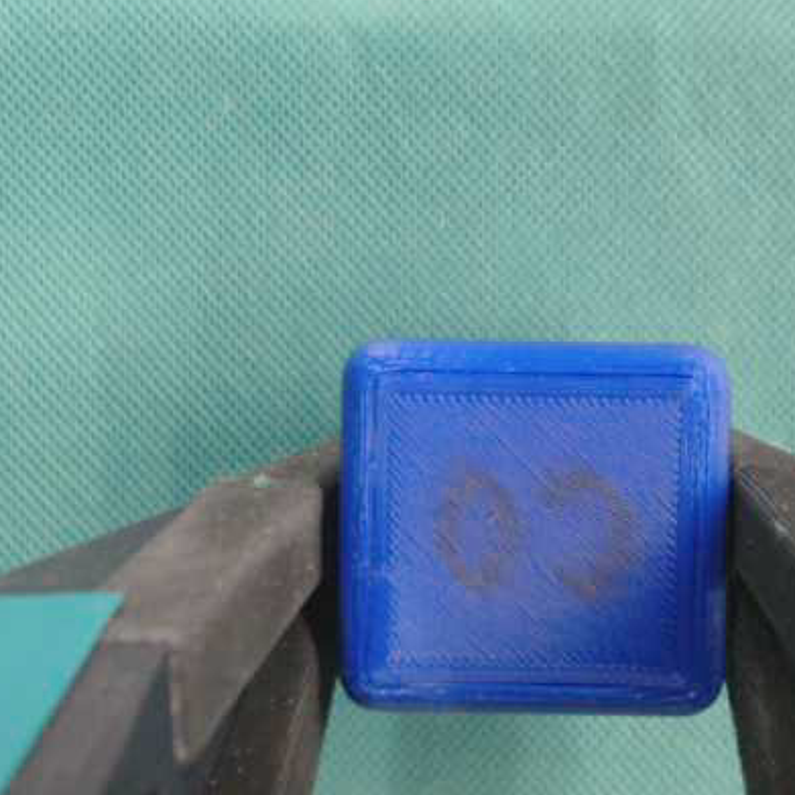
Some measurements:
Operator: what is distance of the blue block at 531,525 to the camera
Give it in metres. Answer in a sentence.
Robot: Relative to the camera, the blue block at 531,525 sits at a depth of 0.131 metres.
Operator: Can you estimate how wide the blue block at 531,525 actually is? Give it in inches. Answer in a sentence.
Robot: In reality, the blue block at 531,525 is 1.5 inches wide.
